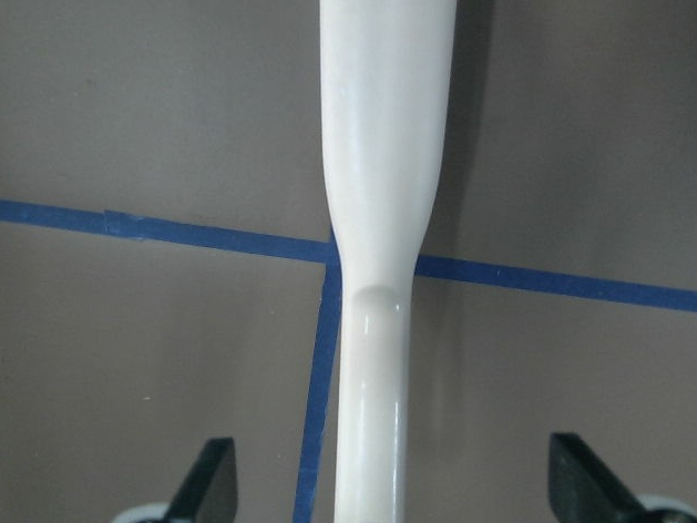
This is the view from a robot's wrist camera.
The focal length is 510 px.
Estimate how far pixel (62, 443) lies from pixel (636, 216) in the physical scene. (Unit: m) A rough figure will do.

Straight line: 0.29 m.

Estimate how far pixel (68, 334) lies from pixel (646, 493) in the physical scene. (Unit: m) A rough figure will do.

Straight line: 0.30 m.

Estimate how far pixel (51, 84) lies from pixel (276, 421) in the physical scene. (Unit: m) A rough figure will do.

Straight line: 0.18 m.

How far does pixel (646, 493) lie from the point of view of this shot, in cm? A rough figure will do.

26 cm.

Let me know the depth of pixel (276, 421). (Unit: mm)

About 254 mm from the camera.

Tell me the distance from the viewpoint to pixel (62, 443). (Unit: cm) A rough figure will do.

Around 26 cm.

